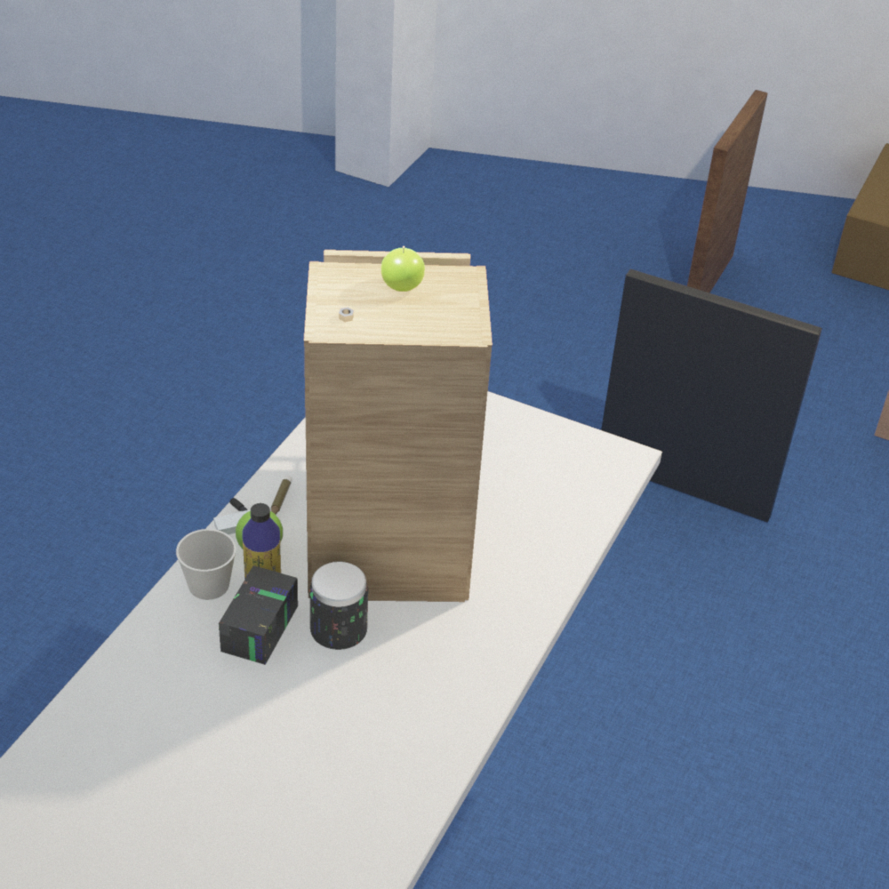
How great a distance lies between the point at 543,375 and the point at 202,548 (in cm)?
200.9

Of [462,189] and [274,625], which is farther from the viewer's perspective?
[462,189]

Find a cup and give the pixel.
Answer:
(206, 562)

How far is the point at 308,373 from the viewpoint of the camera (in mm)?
2038

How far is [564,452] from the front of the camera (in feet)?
8.62

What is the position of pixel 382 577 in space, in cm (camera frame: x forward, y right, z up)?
(230.3, -9.6, -20.6)

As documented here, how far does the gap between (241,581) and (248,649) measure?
0.543ft

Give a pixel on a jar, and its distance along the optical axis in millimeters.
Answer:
(339, 605), 2191 millimeters

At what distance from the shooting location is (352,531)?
7.332 ft

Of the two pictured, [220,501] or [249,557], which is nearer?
[249,557]

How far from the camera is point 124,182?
4.85 meters

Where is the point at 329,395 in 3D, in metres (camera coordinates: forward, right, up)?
(2.059, -0.160, 0.068)

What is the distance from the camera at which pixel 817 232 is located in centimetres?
484.0

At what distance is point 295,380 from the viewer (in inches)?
162.55

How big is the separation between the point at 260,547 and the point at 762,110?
2.65m

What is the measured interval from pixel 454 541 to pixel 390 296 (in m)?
0.40

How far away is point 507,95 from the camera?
4.95 m

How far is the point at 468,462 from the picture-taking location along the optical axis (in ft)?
7.05

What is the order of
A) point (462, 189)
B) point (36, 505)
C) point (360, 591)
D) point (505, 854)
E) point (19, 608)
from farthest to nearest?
point (462, 189) > point (36, 505) > point (19, 608) > point (505, 854) > point (360, 591)
